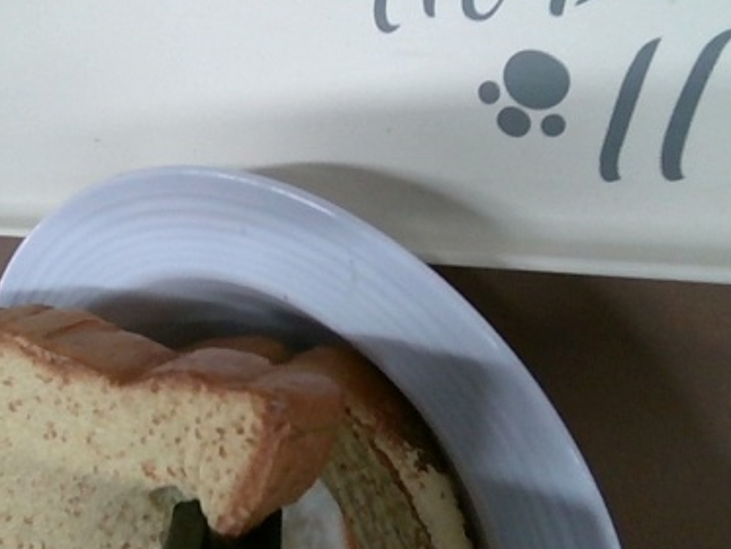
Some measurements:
Please report the distance between the lens and the plate at [490, 381].
[1] 96 mm
[2] 156 mm
[3] 59 mm
[4] 254 mm
2

So how far away from us is the top slice at [57, 457] in this picture?
[1] 161 mm
[2] 283 mm
1

how far away is the spot at [281, 255] from the camera in this shot
[1] 175 mm
[2] 103 mm
1

distance camera the spot at [606, 34]
[1] 159 mm
[2] 315 mm
[3] 224 mm
[4] 113 mm
1

Could you work out the distance between the plate at [490, 381] and the top slice at [57, 457]?
[1] 64 mm
[2] 44 mm
[3] 139 mm
[4] 95 mm
4

